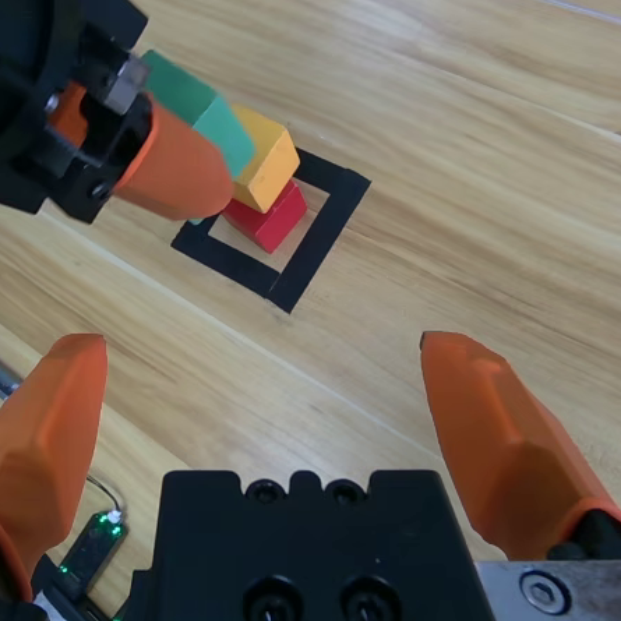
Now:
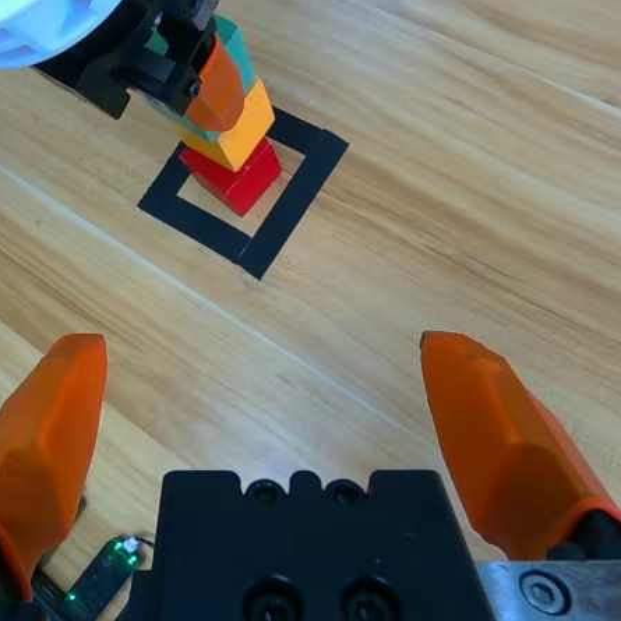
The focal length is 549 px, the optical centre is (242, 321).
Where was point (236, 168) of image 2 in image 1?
[264, 209]
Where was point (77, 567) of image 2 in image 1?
[120, 592]
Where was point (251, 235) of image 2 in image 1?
[280, 270]
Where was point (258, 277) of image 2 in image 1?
[288, 310]
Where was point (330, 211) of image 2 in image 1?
[355, 246]
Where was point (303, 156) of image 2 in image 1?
[327, 195]
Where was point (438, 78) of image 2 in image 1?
[455, 117]
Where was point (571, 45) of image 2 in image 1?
[583, 81]
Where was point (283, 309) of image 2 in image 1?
[313, 341]
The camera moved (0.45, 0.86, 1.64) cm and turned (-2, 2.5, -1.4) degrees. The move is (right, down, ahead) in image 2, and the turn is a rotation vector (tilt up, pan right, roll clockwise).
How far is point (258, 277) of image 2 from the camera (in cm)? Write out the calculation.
Match in image 1: (288, 310)
Lens distortion: small
With the camera's turn undone = (288, 310) rotated by (2, -2.5, 1.4) degrees = (264, 292)
Shift in y = 292 - 277 = 15 px
Pixels from centre = 292 - 321 = -29 px
Depth = (focal length * move down - pixels from centre * move ahead) / shift = (549 * 0.86 - (-29) * 1.64) / 15 = (472.14 - (-47.56)) / 15 = 519.7 / 15 = 34.6 cm
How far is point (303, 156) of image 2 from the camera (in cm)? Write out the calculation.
Match in image 1: (327, 195)
Lens distortion: small
With the camera's turn undone = (327, 195) rotated by (2, -2.5, 1.4) degrees = (307, 177)
Shift in y = 177 - 156 = 21 px
Pixels from centre = 177 - 321 = -144 px
Depth = (focal length * move down - pixels from centre * move ahead) / shift = (549 * 0.86 - (-144) * 1.64) / 21 = (472.14 - (-236.16)) / 21 = 708.3 / 21 = 33.7 cm
